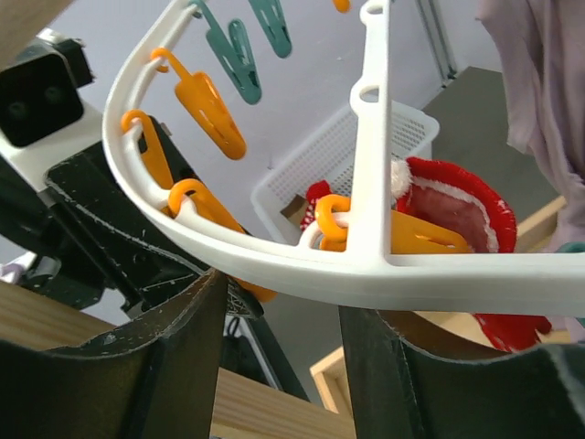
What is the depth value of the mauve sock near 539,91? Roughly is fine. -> 37 cm
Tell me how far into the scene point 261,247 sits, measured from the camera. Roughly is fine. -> 10 cm
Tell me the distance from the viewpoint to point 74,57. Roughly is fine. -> 19 cm
